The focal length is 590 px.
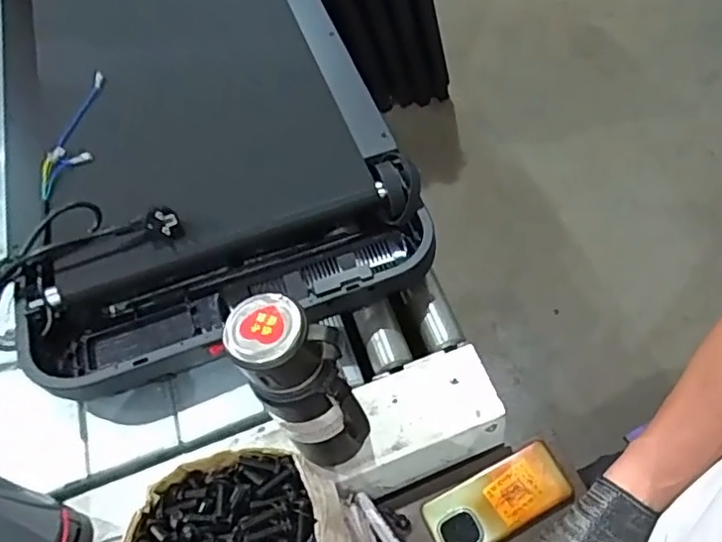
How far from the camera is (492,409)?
64.5 cm

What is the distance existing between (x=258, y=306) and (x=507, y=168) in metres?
1.366

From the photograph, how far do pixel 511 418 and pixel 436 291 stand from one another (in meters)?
0.735

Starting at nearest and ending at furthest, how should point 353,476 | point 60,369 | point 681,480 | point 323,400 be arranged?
1. point 681,480
2. point 323,400
3. point 353,476
4. point 60,369

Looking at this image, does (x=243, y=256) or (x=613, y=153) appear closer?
(x=243, y=256)

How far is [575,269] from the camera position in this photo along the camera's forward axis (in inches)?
63.40

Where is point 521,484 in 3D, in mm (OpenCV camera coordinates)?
(186, 247, 643)

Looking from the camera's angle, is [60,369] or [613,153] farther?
[613,153]

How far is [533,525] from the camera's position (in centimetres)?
60.8

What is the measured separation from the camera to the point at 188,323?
0.758 m

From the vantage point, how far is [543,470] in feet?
2.119

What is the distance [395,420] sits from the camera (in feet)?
2.177

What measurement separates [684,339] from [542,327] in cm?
37.6

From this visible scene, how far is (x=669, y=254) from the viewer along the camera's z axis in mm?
1622

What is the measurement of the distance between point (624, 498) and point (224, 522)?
30.3cm

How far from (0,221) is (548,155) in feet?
4.408

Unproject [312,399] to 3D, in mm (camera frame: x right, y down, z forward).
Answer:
(-38, 115, 531)

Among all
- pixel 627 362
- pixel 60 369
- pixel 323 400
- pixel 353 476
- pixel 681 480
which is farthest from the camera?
pixel 627 362

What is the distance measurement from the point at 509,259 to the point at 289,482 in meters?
1.269

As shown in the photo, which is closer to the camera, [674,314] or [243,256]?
[243,256]

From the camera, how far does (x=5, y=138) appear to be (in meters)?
0.954

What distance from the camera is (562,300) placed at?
1.567 m

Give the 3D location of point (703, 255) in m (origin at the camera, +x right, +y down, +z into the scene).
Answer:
(1.030, -0.051, 1.623)
